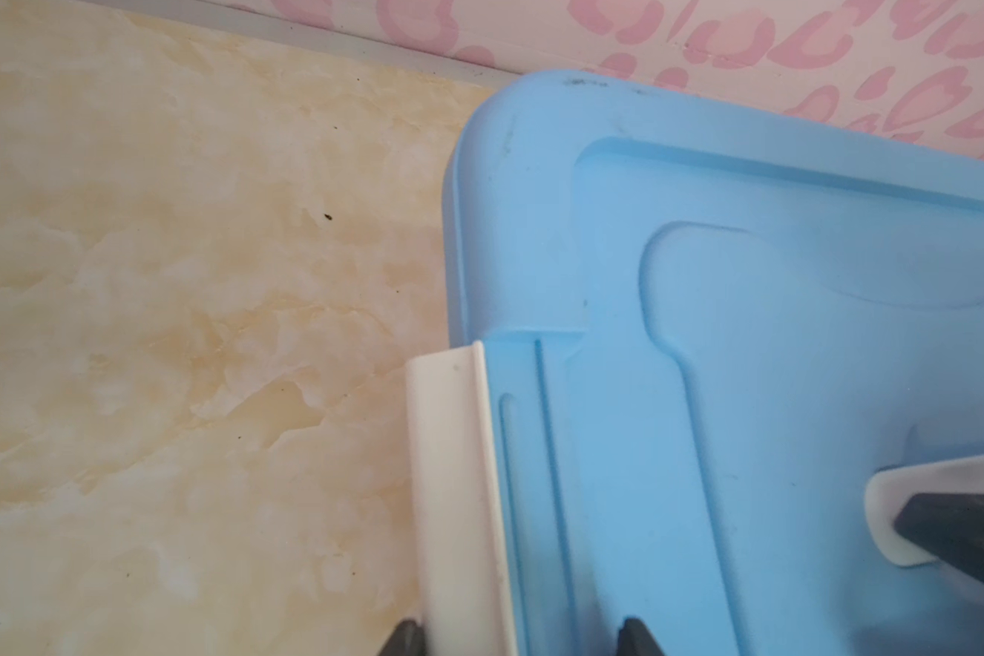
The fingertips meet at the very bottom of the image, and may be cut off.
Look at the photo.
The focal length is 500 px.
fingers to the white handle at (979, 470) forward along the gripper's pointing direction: 55mm
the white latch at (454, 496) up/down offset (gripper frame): 24mm up
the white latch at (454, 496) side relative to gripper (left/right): left
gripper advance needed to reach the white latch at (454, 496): 13mm
